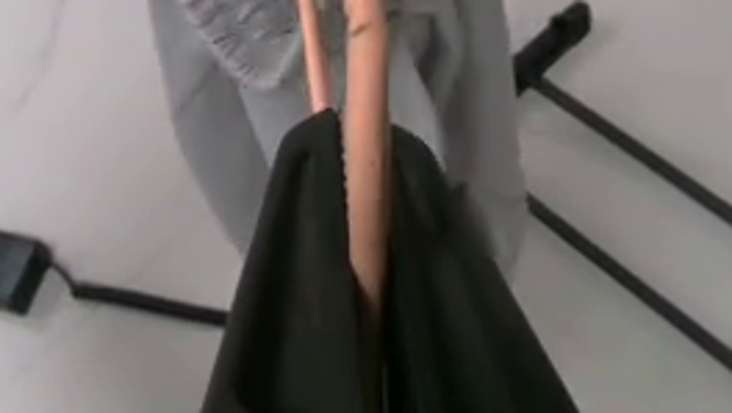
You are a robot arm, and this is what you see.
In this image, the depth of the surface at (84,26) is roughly 138.7 cm.
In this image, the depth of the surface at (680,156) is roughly 116.0 cm.
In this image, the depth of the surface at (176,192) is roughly 122.8 cm.
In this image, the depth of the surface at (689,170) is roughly 115.1 cm.
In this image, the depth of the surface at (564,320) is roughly 108.4 cm.
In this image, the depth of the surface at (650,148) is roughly 117.1 cm.
